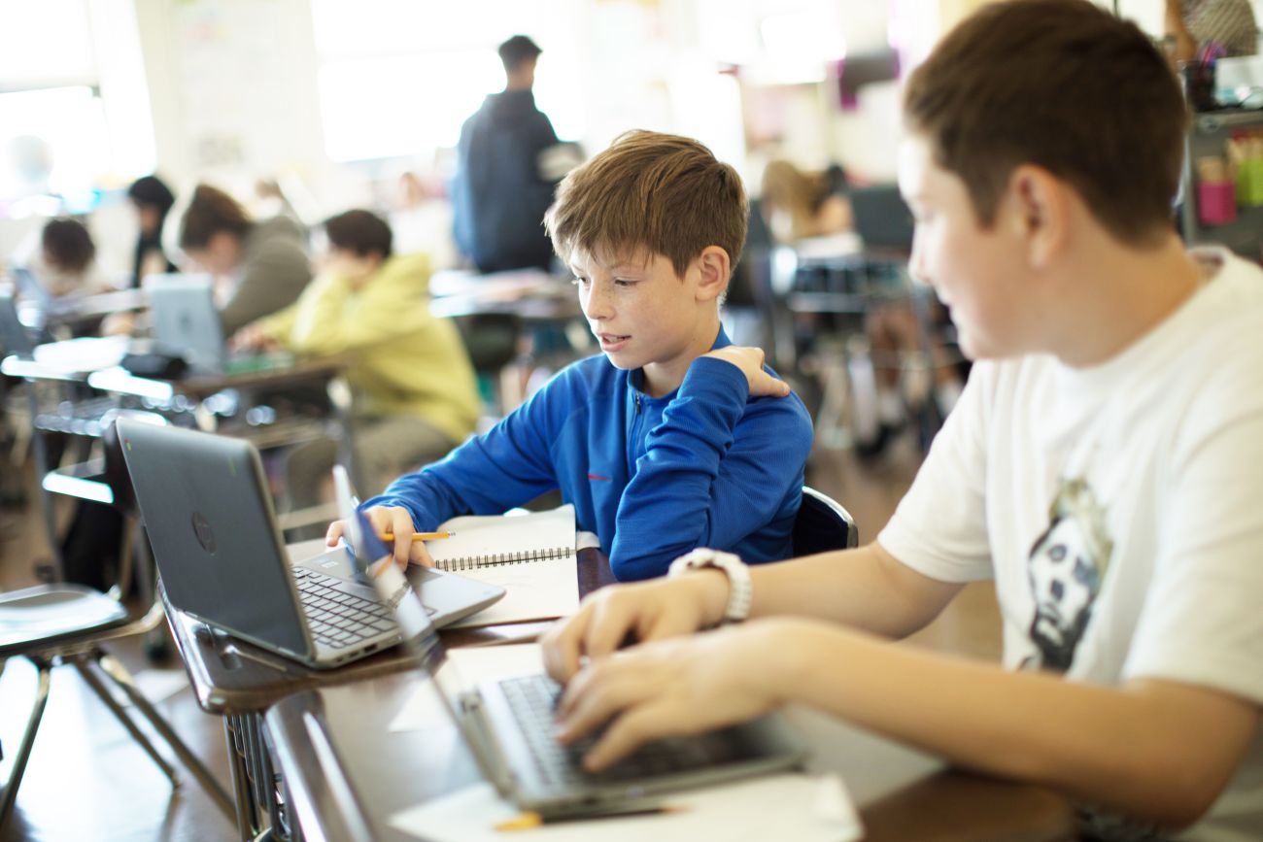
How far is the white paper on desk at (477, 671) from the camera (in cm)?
94.4
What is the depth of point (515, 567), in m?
1.270
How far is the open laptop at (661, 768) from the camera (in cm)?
72.2
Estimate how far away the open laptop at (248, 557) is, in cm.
105.8
